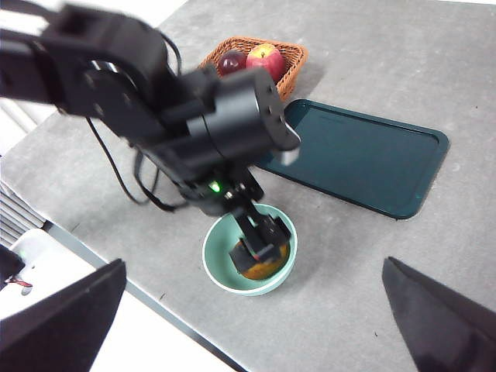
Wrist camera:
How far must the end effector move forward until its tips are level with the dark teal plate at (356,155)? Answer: 41.1 cm.
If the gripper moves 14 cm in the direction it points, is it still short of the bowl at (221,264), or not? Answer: Yep.
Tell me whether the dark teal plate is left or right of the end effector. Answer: Right.
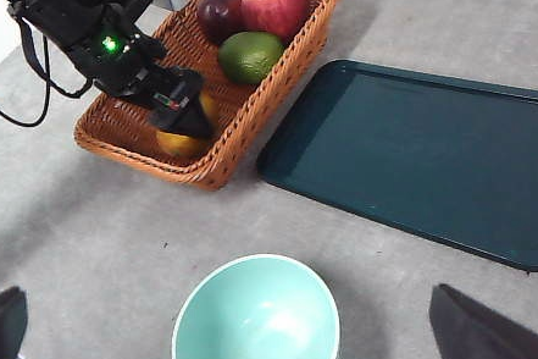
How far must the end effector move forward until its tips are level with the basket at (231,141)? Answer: 35.7 cm.
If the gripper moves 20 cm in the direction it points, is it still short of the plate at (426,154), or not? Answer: Yep.
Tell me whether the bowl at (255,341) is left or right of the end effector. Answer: Right.
